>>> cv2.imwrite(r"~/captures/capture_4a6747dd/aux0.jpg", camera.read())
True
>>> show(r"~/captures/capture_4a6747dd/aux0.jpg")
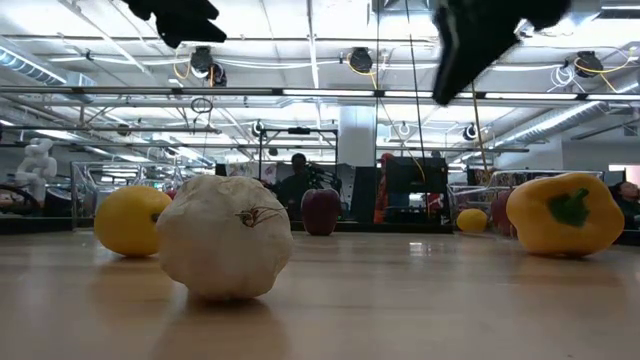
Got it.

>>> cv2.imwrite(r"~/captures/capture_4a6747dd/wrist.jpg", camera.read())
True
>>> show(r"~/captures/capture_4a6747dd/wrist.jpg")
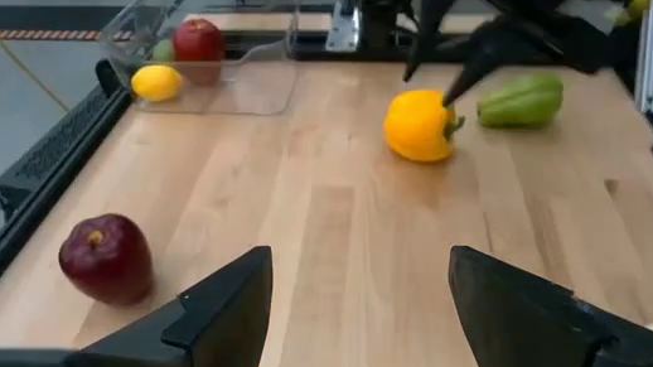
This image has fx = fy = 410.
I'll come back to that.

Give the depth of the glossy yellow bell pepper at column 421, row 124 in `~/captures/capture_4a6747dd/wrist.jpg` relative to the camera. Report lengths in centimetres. 45.5 cm.
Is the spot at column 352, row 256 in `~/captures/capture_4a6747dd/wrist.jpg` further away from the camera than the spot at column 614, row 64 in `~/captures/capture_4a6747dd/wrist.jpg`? Nope.
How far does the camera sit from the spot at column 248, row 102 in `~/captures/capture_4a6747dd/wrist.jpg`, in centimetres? 57.7 cm.
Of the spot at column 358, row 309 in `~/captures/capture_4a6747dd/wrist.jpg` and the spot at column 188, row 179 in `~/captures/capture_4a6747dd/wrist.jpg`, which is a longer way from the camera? The spot at column 188, row 179 in `~/captures/capture_4a6747dd/wrist.jpg`.
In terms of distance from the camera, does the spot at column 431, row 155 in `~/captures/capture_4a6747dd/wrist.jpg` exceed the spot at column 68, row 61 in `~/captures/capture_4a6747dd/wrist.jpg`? Nope.
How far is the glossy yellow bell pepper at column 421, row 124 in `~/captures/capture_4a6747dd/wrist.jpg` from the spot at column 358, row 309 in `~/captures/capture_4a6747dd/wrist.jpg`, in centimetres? 21.5 cm.
